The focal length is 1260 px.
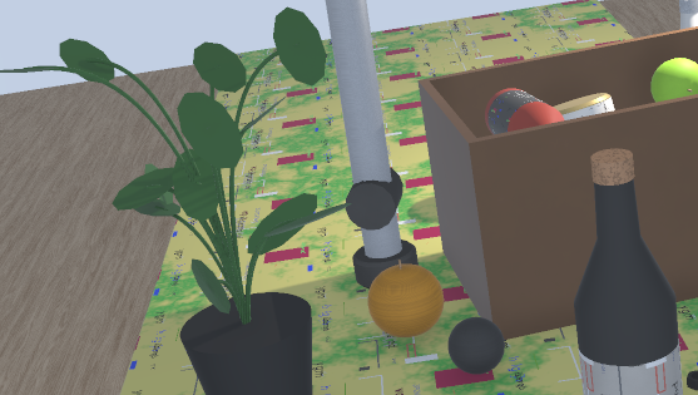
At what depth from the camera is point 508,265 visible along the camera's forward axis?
128.0 cm

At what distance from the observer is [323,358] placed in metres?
1.338

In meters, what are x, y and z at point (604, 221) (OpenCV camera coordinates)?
(0.185, 0.017, 0.906)

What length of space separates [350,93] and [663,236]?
37.7cm

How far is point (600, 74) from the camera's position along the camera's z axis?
1492mm

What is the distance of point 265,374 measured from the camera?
1145mm

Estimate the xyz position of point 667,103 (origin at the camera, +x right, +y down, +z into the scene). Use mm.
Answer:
(317, -94, 1248)

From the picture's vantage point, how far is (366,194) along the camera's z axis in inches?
56.57

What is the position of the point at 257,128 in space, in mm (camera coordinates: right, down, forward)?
(-157, -118, 2177)

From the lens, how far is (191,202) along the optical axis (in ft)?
3.673

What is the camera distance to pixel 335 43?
1.394 m

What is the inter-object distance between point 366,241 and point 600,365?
1.892 ft

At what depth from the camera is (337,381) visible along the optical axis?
128.3 centimetres

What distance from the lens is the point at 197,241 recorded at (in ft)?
5.645
